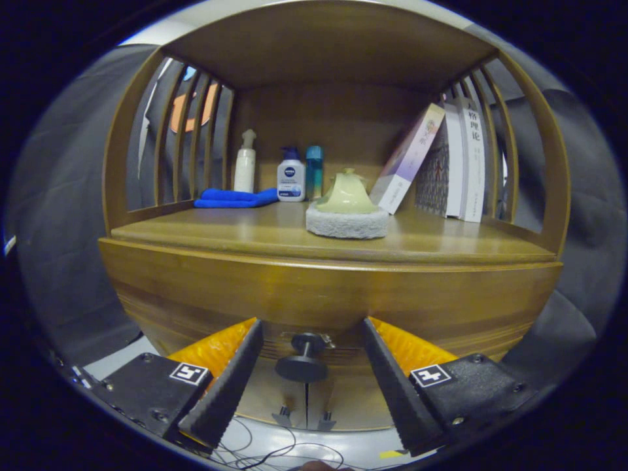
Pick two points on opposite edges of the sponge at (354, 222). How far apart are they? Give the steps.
Real size ≈ 6.8 cm
Edges: (306, 220), (387, 225)
Size in pixels = √((387 − 306)² + (225 − 220)²) = 81 px
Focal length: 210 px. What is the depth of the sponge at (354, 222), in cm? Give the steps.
Depth = focal length × real size / size in pixels = 210 × 6.8 / 81 = 17.6 cm
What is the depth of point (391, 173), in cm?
32.3
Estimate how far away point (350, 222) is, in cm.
16.2
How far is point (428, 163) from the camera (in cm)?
36.7
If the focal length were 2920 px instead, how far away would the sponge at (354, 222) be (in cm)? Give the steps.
Depth = focal length × real size / size in pixels = 2920 × 6.8 / 81 = 245.1 cm
